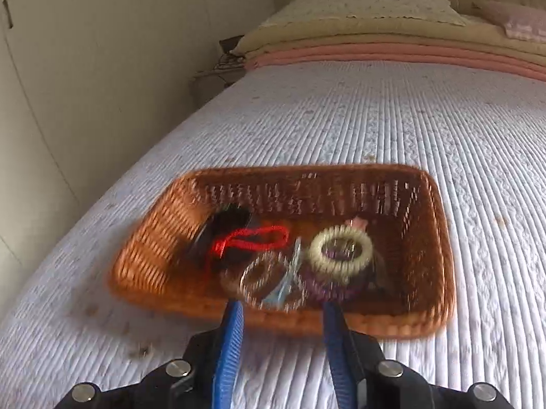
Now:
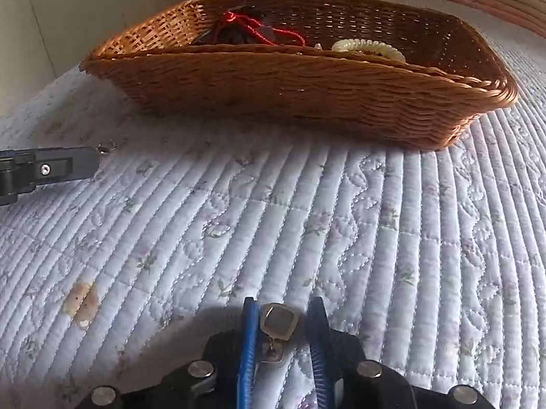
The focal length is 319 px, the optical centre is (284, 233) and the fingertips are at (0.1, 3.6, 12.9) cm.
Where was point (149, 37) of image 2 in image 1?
[158, 231]
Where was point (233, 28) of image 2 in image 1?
[224, 240]
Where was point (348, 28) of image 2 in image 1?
[326, 203]
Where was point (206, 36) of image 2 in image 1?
[203, 236]
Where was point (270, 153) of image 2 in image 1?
[270, 359]
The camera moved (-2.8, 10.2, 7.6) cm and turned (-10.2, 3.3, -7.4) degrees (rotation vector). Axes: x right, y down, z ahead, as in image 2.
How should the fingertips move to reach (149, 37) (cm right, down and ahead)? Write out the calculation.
In image 1: (158, 231)
Lens distortion: too large to triangulate
Depth ≈ 22.6 cm
Right of the camera ≈ -12.0 cm
Down from the camera ≈ -17.4 cm
From the fingertips = (right, down, depth) − fingertips = (-12.0, -17.4, 22.6) − (0.1, 3.6, 12.9) = (-12.1, -21.0, 9.7) cm
Is that point where the fingertips would close? no
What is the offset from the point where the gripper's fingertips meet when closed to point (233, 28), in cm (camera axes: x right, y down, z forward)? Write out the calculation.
In image 1: (224, 240)
Lens distortion: too large to triangulate
Depth ≈ 19.8 cm
Right of the camera ≈ -3.8 cm
Down from the camera ≈ -15.2 cm
From the fingertips = (right, down, depth) − fingertips = (-3.8, -15.2, 19.8) − (0.1, 3.6, 12.9) = (-3.9, -18.8, 6.9) cm
Is that point where the fingertips would close? no
